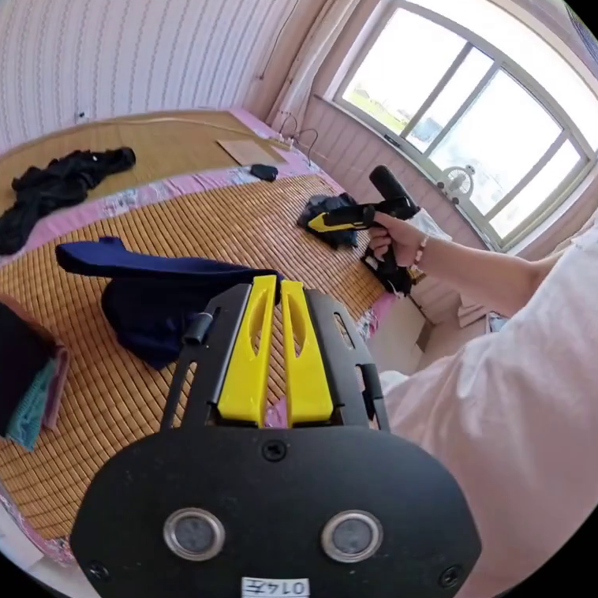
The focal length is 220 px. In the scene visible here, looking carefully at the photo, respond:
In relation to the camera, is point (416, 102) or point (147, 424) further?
point (416, 102)

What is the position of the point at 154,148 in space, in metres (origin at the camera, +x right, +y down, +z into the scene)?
(-0.775, -0.794, 0.849)

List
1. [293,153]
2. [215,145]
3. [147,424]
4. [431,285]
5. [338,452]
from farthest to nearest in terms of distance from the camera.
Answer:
[431,285] > [293,153] > [215,145] > [147,424] > [338,452]

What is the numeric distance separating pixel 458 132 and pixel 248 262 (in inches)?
78.73

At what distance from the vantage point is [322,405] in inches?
2.65

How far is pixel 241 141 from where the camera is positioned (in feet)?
3.907

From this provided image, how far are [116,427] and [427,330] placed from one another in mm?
2418

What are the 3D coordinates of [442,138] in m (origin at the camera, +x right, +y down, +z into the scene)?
(1.259, -1.301, 1.331)

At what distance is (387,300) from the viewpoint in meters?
1.069

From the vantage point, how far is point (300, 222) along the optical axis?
103.2 cm

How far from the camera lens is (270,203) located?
101.2 centimetres

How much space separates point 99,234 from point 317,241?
3.038 ft

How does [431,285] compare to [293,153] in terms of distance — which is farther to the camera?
[431,285]

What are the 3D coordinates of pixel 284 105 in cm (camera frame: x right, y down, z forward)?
(-10.5, -179.3, 156.3)

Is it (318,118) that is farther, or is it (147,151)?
(318,118)

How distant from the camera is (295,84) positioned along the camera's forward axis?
141.9cm

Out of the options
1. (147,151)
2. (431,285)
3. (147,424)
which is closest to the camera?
(147,424)

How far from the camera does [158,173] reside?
794mm

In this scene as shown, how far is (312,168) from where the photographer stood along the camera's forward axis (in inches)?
54.67

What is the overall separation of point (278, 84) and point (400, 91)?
1.170 metres

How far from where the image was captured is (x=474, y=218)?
1.473 m

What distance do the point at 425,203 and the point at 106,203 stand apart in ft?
7.082

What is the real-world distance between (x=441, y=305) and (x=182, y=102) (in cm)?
293.0
